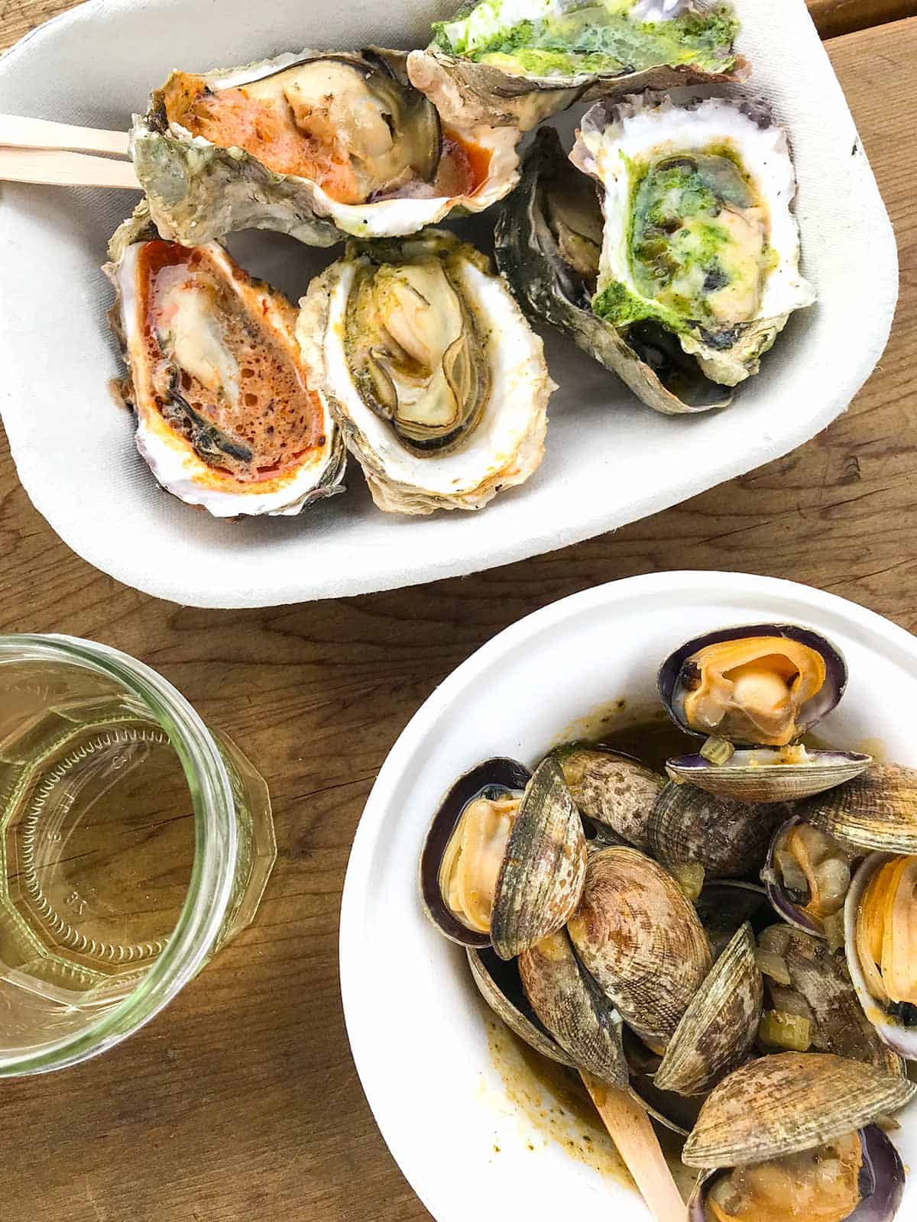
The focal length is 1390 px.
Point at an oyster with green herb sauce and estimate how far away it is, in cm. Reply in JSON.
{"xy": [696, 226], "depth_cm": 35.1}
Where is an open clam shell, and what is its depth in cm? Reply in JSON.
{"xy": [641, 941], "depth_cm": 30.3}
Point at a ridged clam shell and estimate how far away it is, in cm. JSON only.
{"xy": [539, 867], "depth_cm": 30.1}
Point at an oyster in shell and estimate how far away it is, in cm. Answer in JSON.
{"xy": [311, 150], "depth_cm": 34.8}
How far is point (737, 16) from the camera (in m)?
0.336
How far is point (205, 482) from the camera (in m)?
0.349
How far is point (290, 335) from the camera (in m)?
0.360
